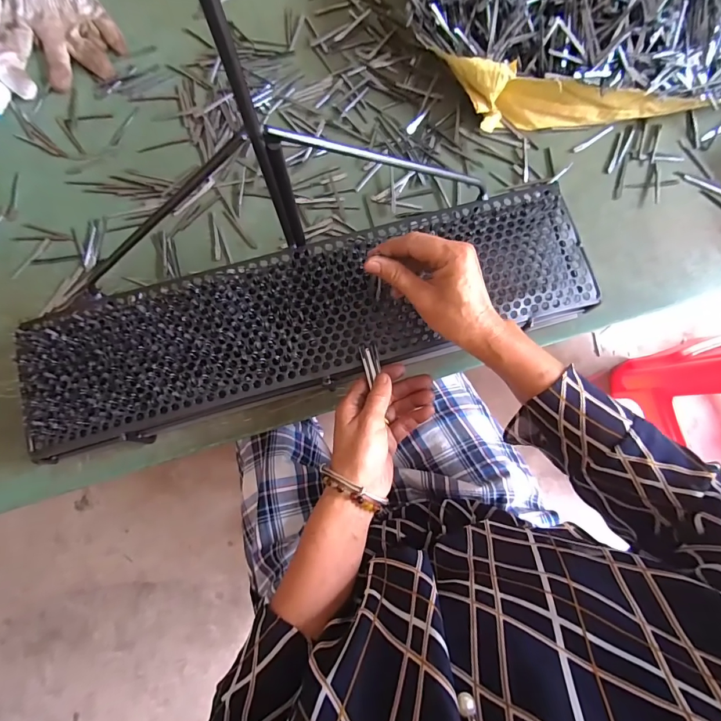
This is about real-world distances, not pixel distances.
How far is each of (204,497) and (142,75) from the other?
3.035 feet

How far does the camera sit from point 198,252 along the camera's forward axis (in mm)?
496

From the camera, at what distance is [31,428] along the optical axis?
383 millimetres

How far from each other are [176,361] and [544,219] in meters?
0.413

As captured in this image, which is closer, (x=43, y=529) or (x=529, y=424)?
(x=529, y=424)

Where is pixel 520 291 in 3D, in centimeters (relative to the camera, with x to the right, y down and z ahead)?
(16.6, -7.2, 40.5)

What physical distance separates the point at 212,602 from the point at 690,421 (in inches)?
54.27

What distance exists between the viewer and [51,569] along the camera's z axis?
3.325 feet

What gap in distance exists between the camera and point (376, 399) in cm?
35.4

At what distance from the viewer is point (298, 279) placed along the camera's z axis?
406mm

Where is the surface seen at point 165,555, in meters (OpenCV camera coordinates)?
(-0.512, 0.512, 1.020)

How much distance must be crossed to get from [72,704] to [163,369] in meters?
1.143

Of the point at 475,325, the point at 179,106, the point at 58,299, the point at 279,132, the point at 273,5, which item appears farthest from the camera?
the point at 273,5

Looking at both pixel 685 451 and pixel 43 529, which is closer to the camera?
pixel 685 451

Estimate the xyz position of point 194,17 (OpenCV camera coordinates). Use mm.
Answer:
(-233, -480, 553)

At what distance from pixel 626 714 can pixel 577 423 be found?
0.183 metres

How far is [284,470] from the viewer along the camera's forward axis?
496mm

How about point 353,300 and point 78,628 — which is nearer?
point 353,300

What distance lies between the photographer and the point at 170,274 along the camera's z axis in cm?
48.9

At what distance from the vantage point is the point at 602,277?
1.654ft

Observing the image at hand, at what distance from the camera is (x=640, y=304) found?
492 mm

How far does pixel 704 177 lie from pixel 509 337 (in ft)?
1.479

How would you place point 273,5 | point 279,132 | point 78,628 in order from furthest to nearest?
point 78,628, point 273,5, point 279,132
